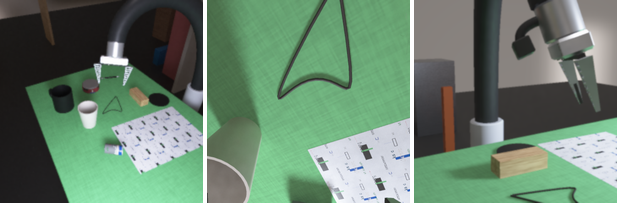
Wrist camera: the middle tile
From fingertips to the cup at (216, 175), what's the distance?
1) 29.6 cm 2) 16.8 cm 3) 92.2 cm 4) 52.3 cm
2

